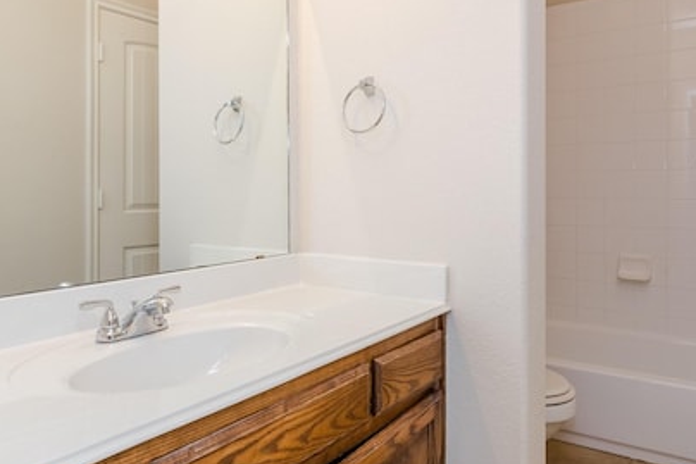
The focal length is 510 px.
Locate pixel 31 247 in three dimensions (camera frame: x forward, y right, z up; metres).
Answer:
(1.13, -0.63, -0.03)

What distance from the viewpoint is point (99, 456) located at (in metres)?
0.64

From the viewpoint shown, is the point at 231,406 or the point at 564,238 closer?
the point at 231,406

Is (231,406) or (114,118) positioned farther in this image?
(114,118)

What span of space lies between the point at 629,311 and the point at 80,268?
260 cm

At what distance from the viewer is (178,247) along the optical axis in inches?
53.3

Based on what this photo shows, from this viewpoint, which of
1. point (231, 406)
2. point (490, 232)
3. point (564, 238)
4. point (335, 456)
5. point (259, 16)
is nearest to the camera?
point (231, 406)

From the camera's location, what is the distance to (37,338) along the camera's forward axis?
1.08 m

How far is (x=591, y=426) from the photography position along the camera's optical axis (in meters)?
2.22

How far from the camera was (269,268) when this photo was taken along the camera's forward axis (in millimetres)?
1530

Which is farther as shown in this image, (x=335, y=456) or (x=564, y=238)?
(x=564, y=238)

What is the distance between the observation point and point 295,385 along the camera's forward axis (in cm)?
90

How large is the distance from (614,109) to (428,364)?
2137 millimetres

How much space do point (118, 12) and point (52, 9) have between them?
0.45ft

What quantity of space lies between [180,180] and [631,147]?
2341 millimetres

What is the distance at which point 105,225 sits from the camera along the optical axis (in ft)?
4.05

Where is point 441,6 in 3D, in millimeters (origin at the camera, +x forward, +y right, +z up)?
(1269, 249, 595)

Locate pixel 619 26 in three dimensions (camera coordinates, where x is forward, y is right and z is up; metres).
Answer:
(2.56, 1.50, 1.14)

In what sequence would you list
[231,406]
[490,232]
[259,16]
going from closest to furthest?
[231,406], [490,232], [259,16]

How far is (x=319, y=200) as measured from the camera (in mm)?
1578

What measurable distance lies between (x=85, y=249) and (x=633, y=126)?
2.60 m

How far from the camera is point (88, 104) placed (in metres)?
1.21

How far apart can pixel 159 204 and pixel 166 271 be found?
17 cm
